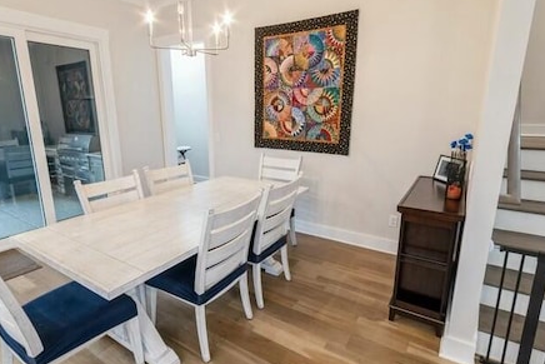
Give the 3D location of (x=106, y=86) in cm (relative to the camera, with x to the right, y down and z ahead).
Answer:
(-212, -121, 364)

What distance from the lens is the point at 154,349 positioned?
1657 millimetres

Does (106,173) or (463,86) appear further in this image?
(106,173)

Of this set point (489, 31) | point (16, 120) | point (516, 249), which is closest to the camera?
point (516, 249)

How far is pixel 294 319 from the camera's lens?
210 centimetres

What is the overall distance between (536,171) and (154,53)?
4413 millimetres

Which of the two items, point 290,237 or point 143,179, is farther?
point 143,179

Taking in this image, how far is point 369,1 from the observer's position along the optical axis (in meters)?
2.74

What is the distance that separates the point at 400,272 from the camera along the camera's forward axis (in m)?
2.08

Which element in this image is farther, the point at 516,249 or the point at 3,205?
the point at 3,205

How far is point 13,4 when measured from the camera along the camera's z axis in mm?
2761

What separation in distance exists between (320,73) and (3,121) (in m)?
3.29

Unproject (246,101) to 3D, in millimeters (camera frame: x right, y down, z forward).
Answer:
(-328, -957, 3568)

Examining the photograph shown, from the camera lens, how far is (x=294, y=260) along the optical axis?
114 inches

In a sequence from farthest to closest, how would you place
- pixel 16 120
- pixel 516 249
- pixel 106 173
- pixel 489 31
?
pixel 106 173 → pixel 16 120 → pixel 489 31 → pixel 516 249

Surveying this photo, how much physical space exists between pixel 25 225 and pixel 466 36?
4.63m

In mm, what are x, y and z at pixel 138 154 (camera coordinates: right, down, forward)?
(-1939, -395, 4146)

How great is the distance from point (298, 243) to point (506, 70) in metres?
2.28

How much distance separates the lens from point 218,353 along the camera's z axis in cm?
178

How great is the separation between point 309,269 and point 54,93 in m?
3.46

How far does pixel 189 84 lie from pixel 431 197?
15.3 ft

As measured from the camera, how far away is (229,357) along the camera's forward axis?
1.76 metres

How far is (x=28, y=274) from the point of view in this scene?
2545 mm
